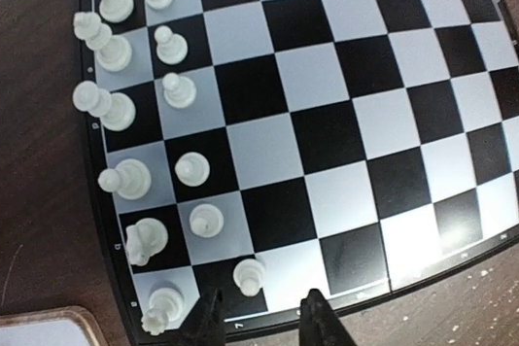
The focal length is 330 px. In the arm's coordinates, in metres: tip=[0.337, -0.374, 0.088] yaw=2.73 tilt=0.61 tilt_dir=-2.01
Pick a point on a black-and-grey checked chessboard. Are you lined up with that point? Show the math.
Black-and-grey checked chessboard: at (364, 123)
Spot straight below the gripper: (259, 266)
Gap right in the picture ≈ 0.052 m
Gap up in the picture ≈ 0.070 m
Picture right, in the arm's axes = (cos(yaw), sin(yaw)) = (cos(2.73), sin(2.73)) = (-0.916, 0.400)
Picture up, in the arm's axes = (-sin(yaw), cos(yaw)) = (-0.400, -0.916)
Move = gap right · picture right + gap up · picture up = 0.052 · (-0.916, 0.400) + 0.070 · (-0.400, -0.916) = (-0.076, -0.043) m
Target = tip + move = (0.337, -0.374) + (-0.076, -0.043) = (0.261, -0.417) m
Length of the move = √((-0.076)² + (-0.043)²) = 0.087 m
Lined up (within 0.02 m)? 0.087 ≥ 0.02, so no
